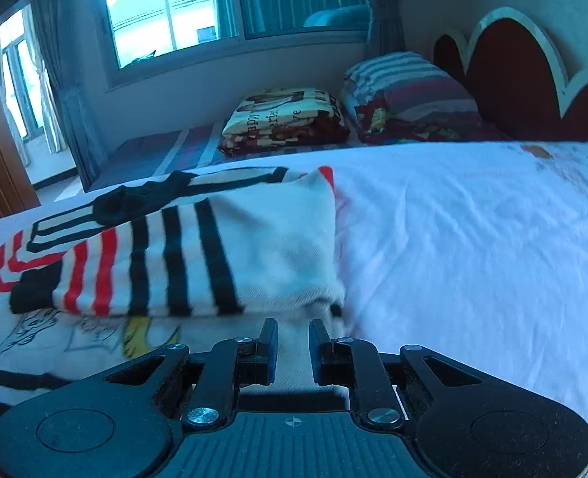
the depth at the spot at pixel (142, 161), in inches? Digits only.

52.1

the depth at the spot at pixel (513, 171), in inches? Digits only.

13.7

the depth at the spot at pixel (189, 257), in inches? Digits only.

10.4

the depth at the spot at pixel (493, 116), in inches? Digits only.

45.3

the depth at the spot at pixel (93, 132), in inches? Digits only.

59.6

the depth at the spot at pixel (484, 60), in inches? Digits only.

42.7

